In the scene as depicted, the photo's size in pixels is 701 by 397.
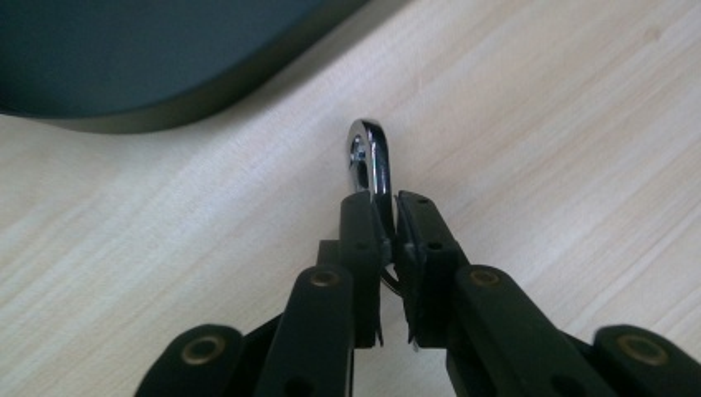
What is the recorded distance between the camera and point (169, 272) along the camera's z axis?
0.123 m

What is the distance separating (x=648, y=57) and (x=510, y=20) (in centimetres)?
5.7

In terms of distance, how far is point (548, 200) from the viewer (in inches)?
5.31

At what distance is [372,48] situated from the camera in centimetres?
12.6

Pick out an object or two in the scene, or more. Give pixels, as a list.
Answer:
- metal hook (369, 161)

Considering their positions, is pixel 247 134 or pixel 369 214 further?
pixel 247 134

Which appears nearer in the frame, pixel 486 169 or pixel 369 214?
pixel 369 214

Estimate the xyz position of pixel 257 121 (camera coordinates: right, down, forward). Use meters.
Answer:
(-0.032, -0.027, 0.123)

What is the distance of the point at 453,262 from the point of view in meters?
0.078

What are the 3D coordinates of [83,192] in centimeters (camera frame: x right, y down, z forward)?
(-8.9, -0.2, 11.9)

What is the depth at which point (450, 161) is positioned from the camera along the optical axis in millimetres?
131

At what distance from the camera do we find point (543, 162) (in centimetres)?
13.4

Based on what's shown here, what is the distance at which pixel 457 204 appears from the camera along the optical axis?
0.132 metres

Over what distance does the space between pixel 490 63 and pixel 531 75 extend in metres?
0.017

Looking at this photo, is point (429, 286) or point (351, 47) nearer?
point (429, 286)

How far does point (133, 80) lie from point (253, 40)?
0.042m

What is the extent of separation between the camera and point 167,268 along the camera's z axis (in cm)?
12.3
